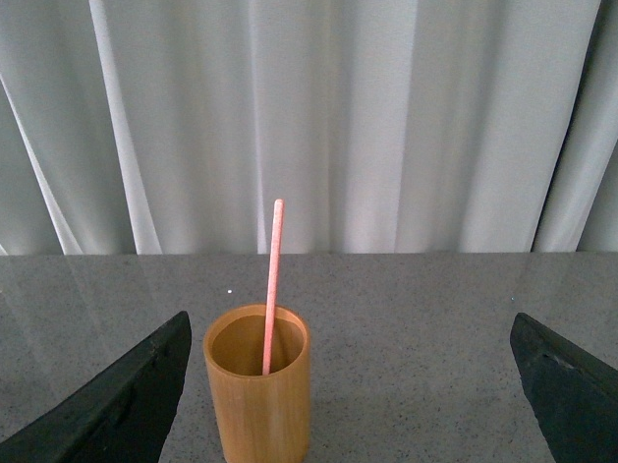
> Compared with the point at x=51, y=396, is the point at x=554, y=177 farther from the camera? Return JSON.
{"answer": true}
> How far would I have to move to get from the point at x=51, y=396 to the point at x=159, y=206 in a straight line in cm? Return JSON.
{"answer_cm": 29.0}
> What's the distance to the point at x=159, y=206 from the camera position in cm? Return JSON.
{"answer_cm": 60.3}
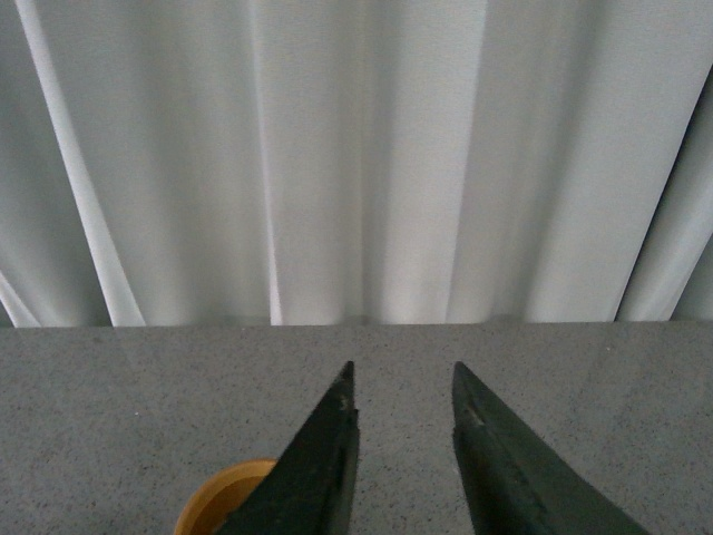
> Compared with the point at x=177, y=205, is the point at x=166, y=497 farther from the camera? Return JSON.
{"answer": false}
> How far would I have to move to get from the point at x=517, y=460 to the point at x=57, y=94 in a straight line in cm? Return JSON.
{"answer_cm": 46.7}
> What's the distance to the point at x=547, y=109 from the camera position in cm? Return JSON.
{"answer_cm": 45.1}
